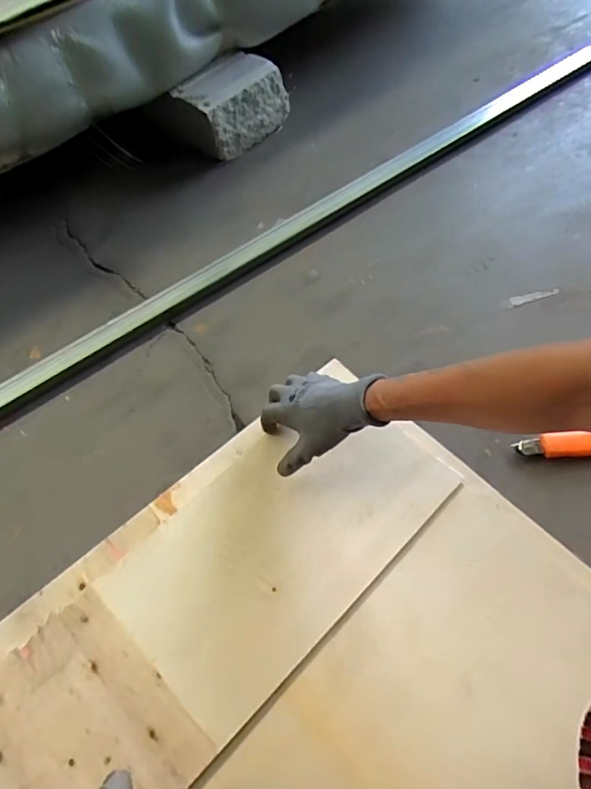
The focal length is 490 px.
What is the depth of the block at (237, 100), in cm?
98.1
